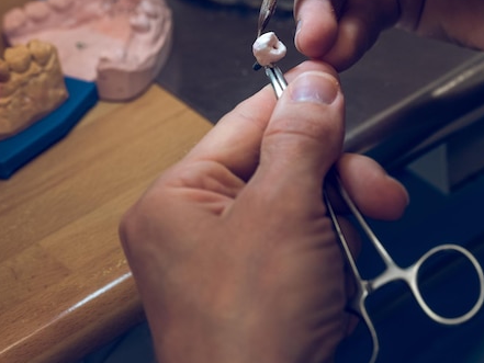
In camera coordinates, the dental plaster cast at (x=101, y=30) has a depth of 52.2 cm.
